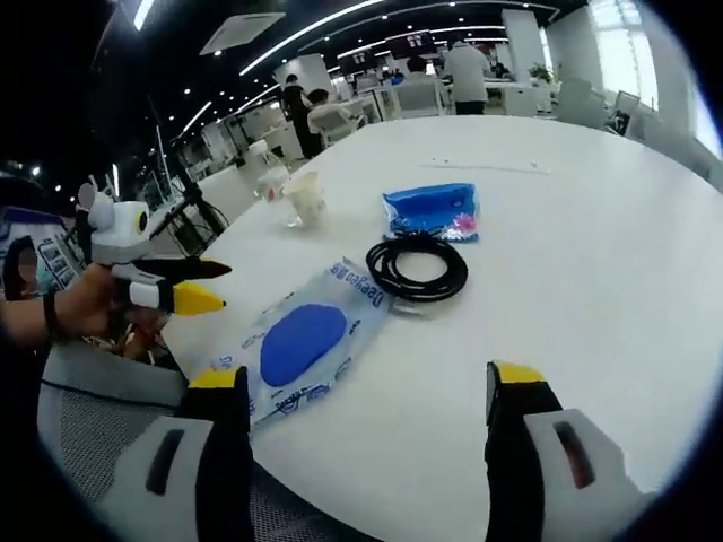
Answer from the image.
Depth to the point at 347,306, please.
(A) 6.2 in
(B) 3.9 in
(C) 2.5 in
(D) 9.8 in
(D)
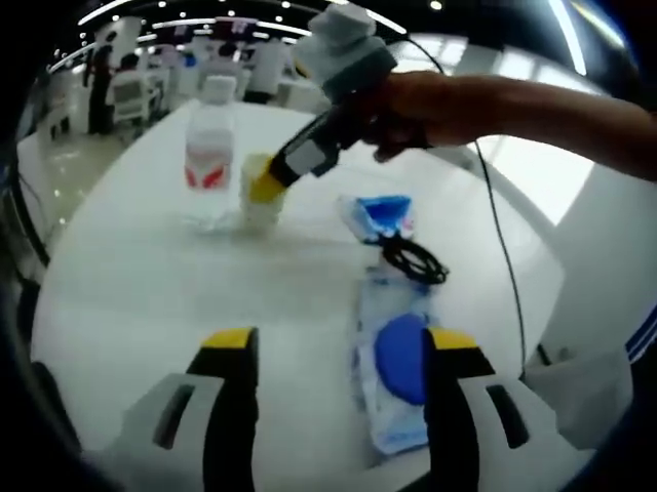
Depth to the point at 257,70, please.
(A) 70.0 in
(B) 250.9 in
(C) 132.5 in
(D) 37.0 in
(A)
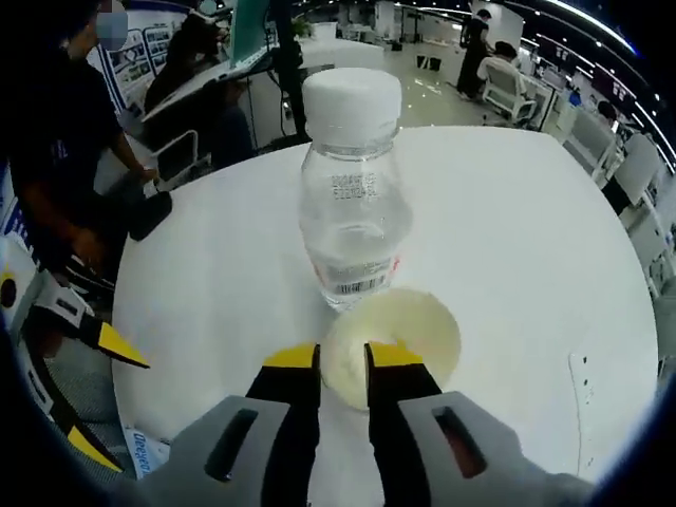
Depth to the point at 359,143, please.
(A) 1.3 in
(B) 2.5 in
(B)
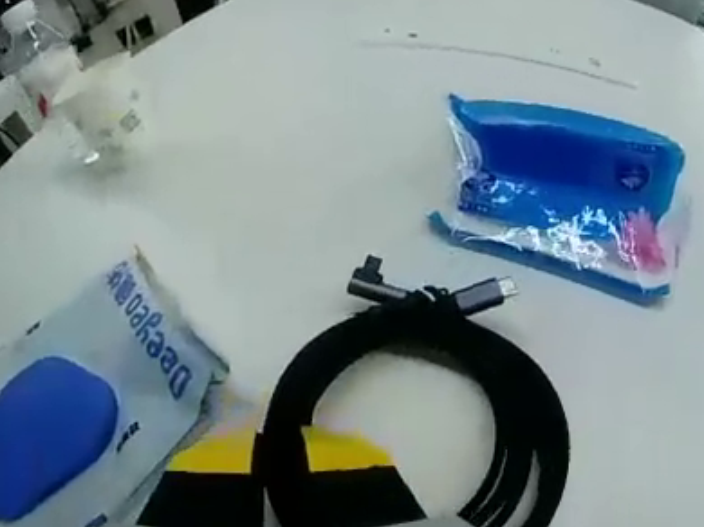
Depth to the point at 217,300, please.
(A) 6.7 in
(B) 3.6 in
(A)
